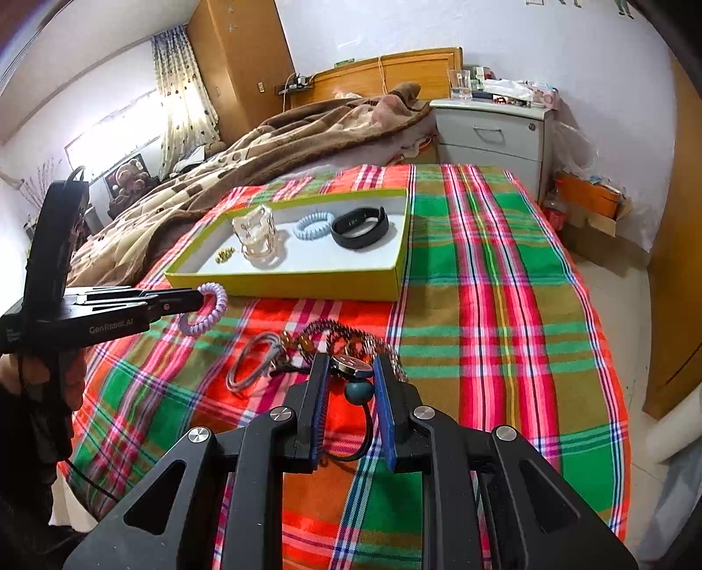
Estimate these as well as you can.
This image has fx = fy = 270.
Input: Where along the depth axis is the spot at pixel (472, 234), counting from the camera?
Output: 0.254 meters or so.
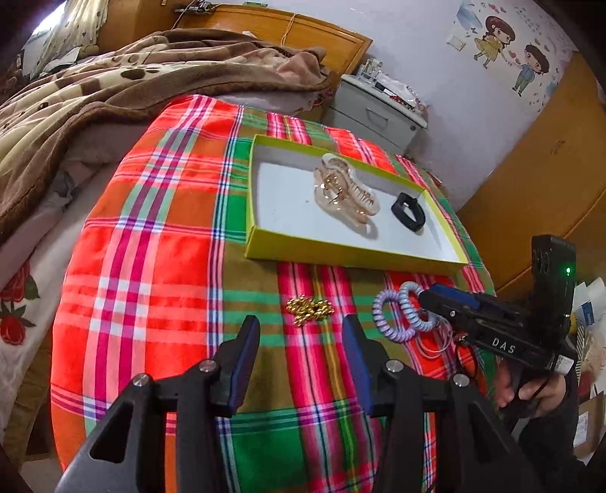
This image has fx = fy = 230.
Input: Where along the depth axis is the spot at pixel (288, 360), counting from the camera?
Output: 0.147 meters or so.
